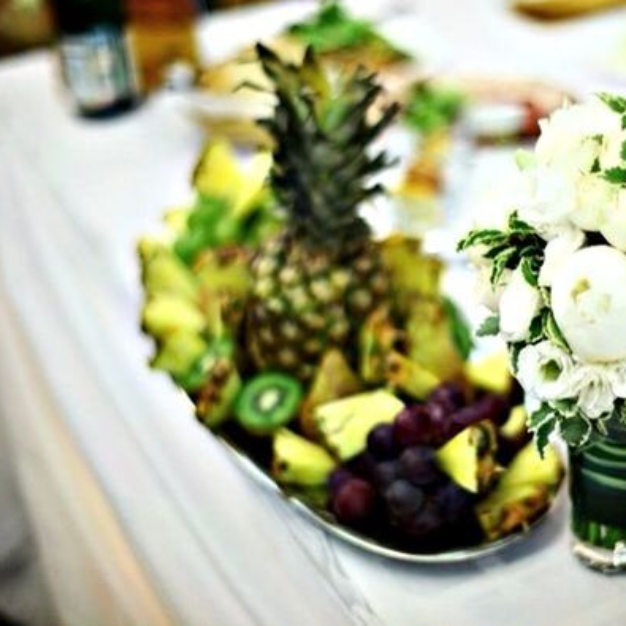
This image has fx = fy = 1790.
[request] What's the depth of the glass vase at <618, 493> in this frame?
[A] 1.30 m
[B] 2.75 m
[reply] [A] 1.30 m
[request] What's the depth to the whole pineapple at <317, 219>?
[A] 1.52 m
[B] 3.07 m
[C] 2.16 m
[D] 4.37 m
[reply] [A] 1.52 m
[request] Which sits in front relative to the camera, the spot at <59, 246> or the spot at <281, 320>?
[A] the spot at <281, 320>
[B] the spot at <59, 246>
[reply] [A] the spot at <281, 320>
